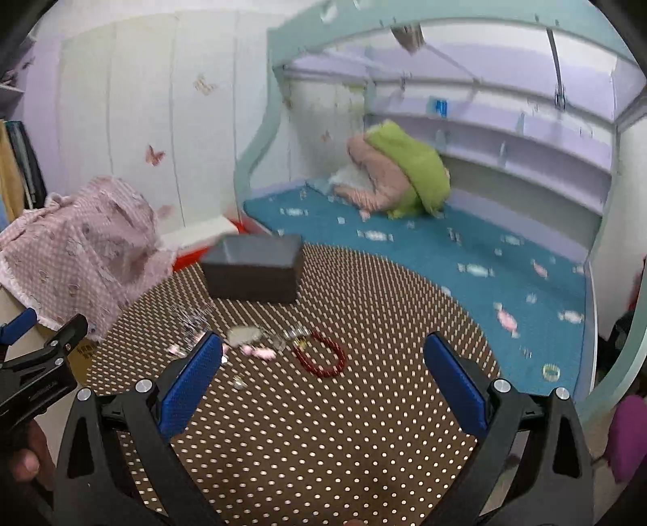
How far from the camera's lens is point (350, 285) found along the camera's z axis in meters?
0.399

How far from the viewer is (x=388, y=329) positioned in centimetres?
31.6

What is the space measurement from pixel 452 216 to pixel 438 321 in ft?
4.417

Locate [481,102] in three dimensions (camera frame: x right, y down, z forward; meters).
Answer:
(1.021, -1.035, 1.112)

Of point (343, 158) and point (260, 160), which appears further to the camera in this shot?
point (343, 158)

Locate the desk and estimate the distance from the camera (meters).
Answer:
(364, 445), 0.185 meters

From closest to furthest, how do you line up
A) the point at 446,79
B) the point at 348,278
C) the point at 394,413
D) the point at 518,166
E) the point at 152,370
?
1. the point at 394,413
2. the point at 152,370
3. the point at 348,278
4. the point at 518,166
5. the point at 446,79

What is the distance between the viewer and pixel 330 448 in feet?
0.604

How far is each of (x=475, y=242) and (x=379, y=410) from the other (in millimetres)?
1215

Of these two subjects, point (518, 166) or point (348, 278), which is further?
point (518, 166)

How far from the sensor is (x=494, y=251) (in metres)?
1.058

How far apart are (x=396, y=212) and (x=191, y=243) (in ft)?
3.784

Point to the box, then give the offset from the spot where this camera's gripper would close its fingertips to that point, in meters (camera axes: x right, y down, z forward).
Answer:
(253,269), offset (-0.095, -0.028, 0.199)

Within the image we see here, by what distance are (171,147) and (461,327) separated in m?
1.572

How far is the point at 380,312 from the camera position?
343 mm

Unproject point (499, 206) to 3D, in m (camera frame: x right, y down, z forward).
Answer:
(1.138, -0.371, 1.287)

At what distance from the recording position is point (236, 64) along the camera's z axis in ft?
3.627

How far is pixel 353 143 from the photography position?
144.3 centimetres

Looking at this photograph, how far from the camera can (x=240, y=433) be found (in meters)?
0.193

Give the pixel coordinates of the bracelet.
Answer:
(322,356)
